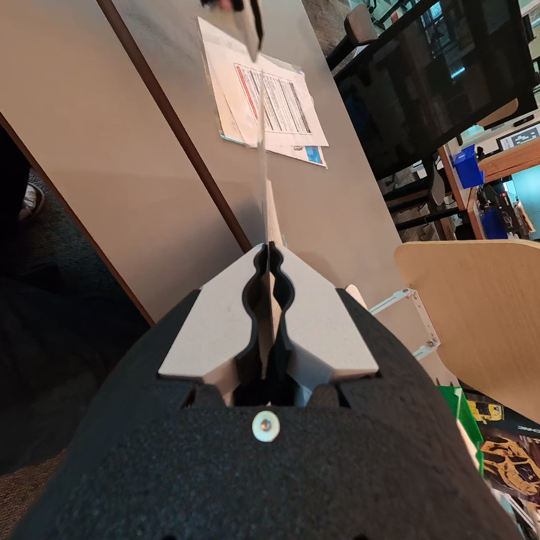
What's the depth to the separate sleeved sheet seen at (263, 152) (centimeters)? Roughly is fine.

17

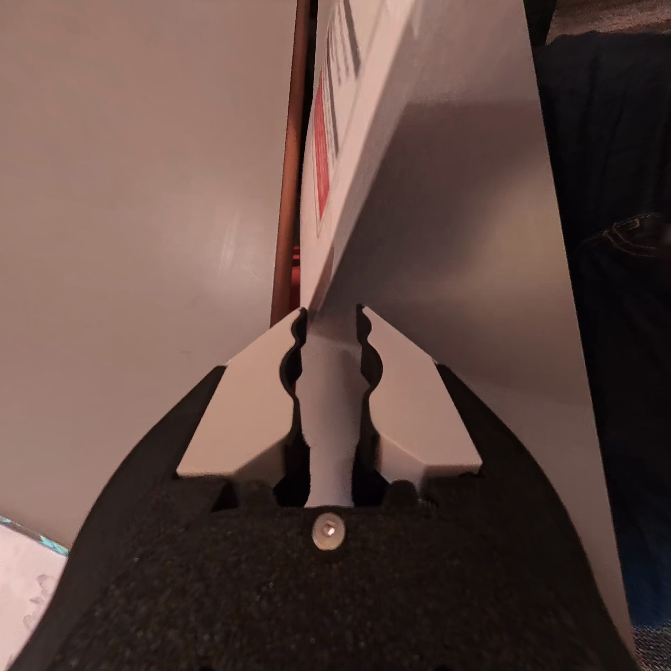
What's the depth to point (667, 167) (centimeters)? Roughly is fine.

24

